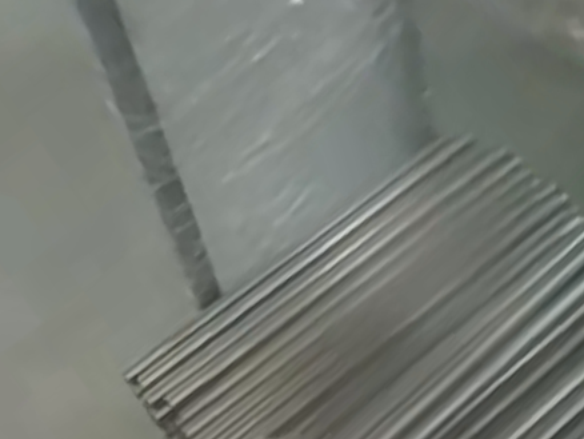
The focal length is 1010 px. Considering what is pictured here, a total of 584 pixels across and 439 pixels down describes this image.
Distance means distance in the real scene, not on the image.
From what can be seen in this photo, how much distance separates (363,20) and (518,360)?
0.915 ft

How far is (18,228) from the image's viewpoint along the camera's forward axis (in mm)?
1578

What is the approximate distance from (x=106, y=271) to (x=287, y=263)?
748 millimetres

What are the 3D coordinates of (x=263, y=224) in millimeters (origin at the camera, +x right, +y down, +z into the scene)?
(-23, 4, 810)

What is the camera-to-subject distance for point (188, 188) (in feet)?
2.45

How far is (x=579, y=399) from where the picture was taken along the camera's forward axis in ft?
2.17

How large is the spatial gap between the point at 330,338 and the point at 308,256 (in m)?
0.09

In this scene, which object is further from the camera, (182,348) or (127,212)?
(127,212)

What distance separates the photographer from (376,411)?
0.65 meters

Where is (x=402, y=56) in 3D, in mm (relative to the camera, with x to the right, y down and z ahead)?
(89, -131, 815)

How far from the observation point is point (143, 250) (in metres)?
1.52

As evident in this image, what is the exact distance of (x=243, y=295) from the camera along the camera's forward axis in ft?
2.67

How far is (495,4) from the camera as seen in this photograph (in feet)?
0.88

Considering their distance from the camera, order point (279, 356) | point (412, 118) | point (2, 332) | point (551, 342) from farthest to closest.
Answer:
point (2, 332), point (412, 118), point (279, 356), point (551, 342)

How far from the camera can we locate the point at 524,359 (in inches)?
26.70

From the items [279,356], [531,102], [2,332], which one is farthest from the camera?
[2,332]

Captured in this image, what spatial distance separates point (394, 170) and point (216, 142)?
0.607 ft

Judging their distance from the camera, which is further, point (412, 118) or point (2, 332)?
point (2, 332)

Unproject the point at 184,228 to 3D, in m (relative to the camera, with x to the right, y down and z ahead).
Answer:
(-0.081, 0.007, 0.765)

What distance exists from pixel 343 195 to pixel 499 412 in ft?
0.82

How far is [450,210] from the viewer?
0.82 meters

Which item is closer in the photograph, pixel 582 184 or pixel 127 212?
pixel 582 184

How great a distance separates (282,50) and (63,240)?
902 millimetres
